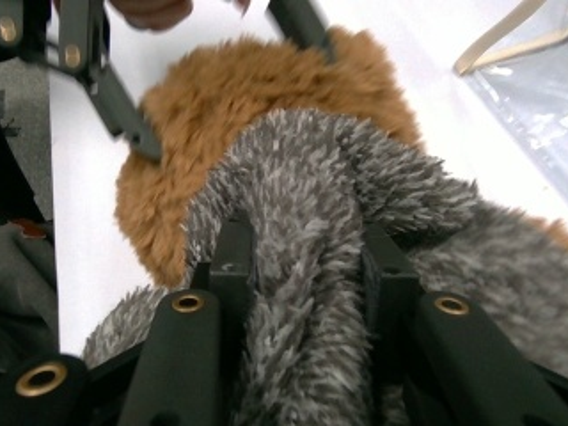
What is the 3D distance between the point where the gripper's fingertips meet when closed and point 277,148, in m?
0.03

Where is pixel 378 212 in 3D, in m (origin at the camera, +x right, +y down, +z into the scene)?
(0.027, 0.000, 0.111)

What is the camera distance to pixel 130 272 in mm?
226

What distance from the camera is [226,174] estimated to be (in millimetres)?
115

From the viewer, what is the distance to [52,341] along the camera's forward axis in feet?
1.00

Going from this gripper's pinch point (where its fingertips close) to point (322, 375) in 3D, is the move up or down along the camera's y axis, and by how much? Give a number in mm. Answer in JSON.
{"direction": "down", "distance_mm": 22}

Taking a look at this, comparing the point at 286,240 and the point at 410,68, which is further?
the point at 410,68

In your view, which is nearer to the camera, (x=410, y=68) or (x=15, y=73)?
(x=410, y=68)

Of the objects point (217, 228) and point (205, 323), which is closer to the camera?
point (205, 323)

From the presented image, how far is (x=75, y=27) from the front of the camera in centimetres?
13.7

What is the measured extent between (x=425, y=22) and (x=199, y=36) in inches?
7.69

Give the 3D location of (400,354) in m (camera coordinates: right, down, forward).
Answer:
(0.023, 0.028, 0.077)

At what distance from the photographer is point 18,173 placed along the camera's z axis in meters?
0.45

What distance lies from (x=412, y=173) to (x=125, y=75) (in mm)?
277

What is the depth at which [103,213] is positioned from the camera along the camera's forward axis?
246mm

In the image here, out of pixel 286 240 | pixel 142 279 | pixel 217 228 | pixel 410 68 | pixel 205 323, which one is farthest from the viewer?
pixel 410 68

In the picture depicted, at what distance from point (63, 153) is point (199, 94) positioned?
0.527ft

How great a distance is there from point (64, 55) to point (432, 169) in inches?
5.19

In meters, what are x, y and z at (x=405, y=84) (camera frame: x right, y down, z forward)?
(0.093, -0.099, 0.301)

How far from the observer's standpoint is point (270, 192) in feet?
0.32

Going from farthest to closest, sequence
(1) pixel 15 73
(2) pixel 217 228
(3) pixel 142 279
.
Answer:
1. (1) pixel 15 73
2. (3) pixel 142 279
3. (2) pixel 217 228

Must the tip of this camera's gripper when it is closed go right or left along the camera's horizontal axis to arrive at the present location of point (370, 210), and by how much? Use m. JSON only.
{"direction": "right", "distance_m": 0.023}

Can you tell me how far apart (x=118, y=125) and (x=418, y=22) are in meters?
0.29

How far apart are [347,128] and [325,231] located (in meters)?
0.05

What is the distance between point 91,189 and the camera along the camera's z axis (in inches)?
10.06

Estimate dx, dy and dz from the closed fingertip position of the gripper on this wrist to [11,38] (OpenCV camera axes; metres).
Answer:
(-0.101, -0.071, 0.021)

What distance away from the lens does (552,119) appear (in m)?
0.28
